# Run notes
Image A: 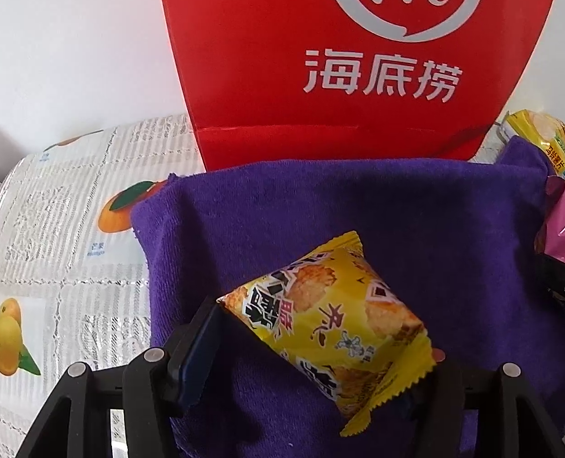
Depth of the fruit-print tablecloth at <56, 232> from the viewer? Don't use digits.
Eighteen centimetres.
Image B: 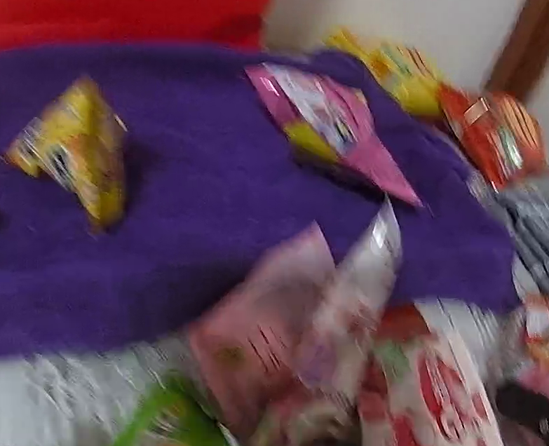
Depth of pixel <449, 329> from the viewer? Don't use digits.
Twenty-four centimetres.
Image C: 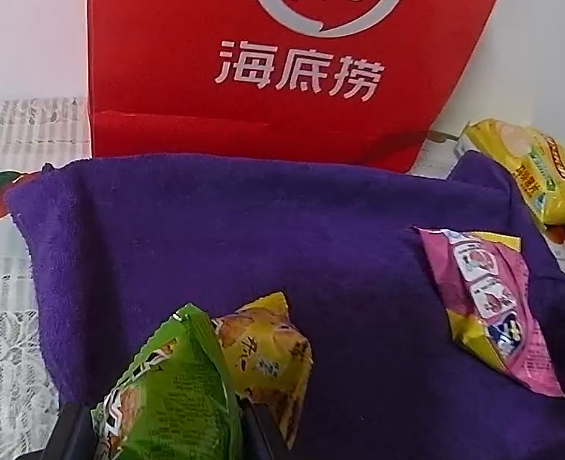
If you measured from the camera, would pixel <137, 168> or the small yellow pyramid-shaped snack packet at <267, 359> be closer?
The small yellow pyramid-shaped snack packet at <267, 359>.
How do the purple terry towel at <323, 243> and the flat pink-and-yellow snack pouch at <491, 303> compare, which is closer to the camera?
The flat pink-and-yellow snack pouch.
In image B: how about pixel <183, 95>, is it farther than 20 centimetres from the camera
Yes.
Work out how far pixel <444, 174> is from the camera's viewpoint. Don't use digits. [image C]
Forty centimetres.
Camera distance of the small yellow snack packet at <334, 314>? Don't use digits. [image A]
Eight centimetres.
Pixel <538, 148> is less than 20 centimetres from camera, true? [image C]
No.
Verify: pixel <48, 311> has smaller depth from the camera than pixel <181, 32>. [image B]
Yes.
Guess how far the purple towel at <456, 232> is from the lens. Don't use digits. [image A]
Seventeen centimetres.
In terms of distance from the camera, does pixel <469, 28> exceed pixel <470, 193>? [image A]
No.
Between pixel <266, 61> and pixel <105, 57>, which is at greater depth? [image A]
Pixel <105, 57>.
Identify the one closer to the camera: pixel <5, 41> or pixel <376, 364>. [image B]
Pixel <376, 364>.
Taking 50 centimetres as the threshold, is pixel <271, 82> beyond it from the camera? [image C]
No.
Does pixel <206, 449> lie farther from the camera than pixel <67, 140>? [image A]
No.
